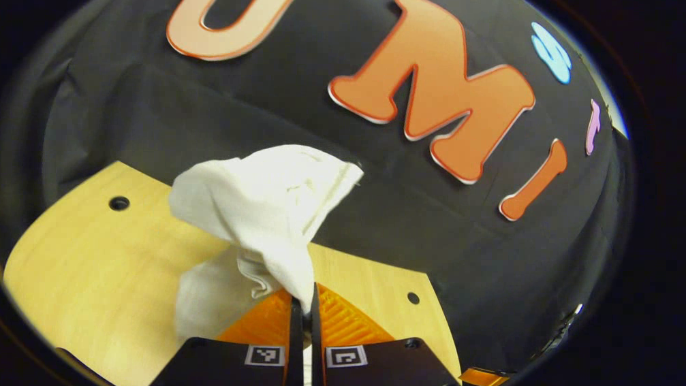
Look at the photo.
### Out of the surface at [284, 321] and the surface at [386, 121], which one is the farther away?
the surface at [386, 121]

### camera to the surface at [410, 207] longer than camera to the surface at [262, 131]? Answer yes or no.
yes

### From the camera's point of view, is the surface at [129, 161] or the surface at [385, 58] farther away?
the surface at [129, 161]

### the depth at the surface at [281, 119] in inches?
13.9 inches

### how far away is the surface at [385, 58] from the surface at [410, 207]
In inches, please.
14.1 inches

